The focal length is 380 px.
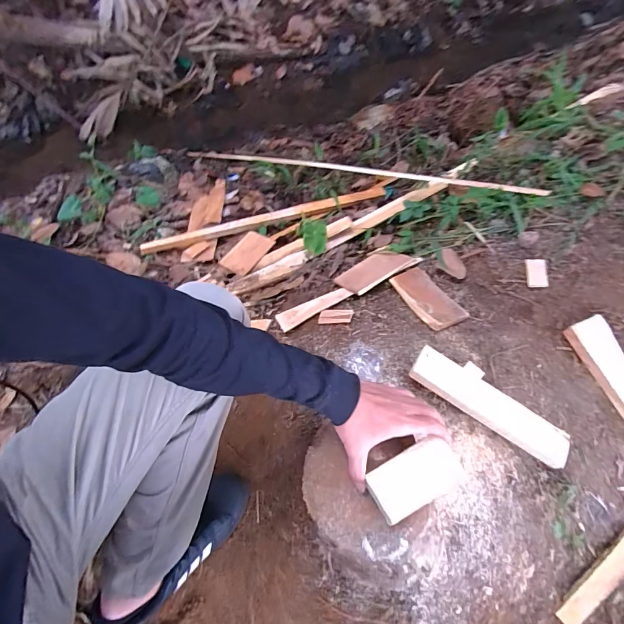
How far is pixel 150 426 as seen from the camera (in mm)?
451

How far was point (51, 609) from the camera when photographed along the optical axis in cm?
38.5

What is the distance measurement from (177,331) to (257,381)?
113 mm

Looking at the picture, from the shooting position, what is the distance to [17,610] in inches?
13.56

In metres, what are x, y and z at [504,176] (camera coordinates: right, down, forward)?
(0.529, -0.372, 1.033)

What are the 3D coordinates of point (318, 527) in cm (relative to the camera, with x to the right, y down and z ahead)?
(0.9, 28.3, 49.5)

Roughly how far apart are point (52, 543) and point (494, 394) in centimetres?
67.1

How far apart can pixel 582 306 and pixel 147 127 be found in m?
2.034

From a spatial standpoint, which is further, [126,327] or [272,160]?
[272,160]

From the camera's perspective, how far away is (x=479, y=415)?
653 millimetres

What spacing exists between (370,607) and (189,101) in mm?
2215

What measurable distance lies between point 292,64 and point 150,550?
7.739ft

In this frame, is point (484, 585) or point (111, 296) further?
point (484, 585)

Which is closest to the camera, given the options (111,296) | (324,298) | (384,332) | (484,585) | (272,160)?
(111,296)

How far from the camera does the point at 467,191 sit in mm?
1015

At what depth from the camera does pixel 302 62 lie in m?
2.128

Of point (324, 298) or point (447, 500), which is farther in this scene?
point (324, 298)

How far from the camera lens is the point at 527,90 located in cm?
154.4

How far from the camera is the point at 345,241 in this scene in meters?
1.121

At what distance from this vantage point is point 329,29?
215.6 centimetres

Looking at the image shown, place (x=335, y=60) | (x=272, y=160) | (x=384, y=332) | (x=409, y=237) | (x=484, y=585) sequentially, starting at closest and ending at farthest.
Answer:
(x=484, y=585), (x=384, y=332), (x=409, y=237), (x=272, y=160), (x=335, y=60)

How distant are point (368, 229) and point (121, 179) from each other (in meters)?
0.895

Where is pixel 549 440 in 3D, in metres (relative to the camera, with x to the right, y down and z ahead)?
(0.402, 0.217, 0.635)
